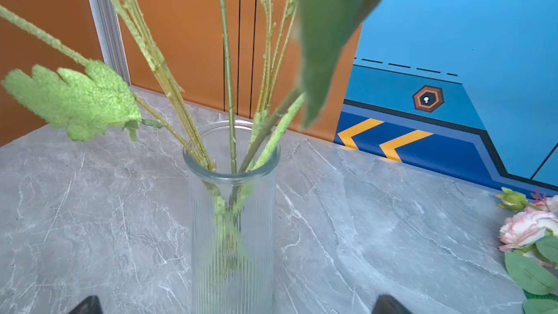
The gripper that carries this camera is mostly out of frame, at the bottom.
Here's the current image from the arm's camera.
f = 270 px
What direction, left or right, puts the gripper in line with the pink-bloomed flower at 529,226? Aligning the TCP with the pink-bloomed flower at 529,226 requires a shift to the right.
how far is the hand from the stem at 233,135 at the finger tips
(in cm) From the fingertips, the distance to the stem at 233,135 comes to 12.2cm.
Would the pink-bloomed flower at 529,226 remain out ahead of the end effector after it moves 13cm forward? yes
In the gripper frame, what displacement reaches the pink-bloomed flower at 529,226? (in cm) The hand-frame displacement from the fingertips to the pink-bloomed flower at 529,226 is 36.7cm to the right, 14.2cm down and 19.9cm forward.
